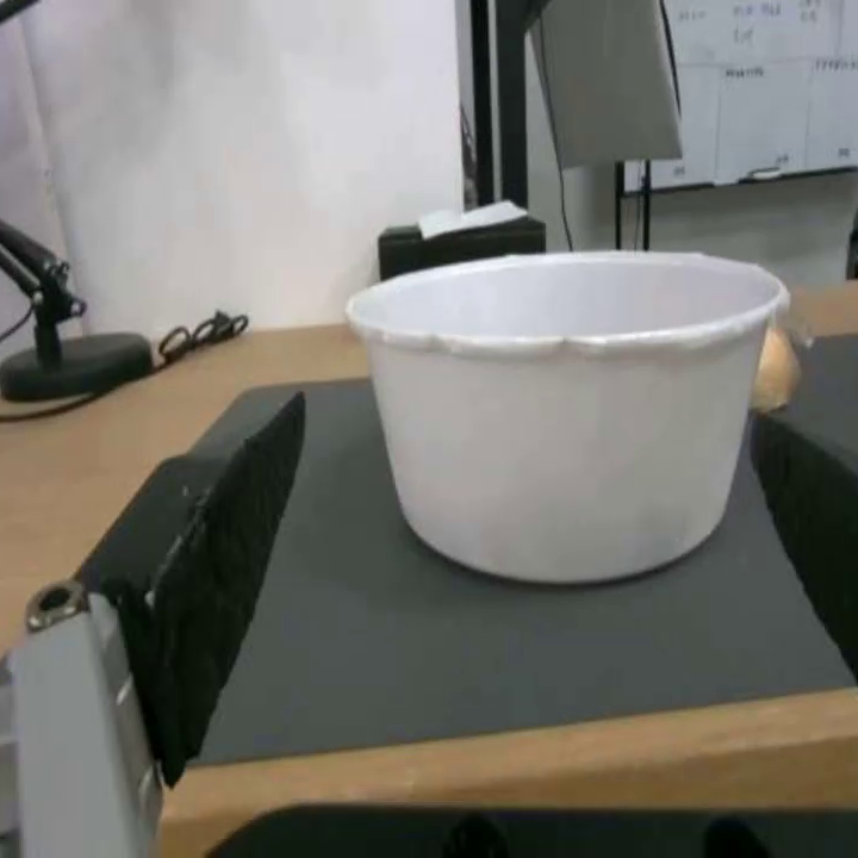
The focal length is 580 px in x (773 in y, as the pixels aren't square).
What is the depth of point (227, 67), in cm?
71.5
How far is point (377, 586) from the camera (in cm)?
28.3
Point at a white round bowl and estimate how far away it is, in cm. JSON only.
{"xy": [563, 395], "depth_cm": 23.0}
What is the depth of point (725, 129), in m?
2.71
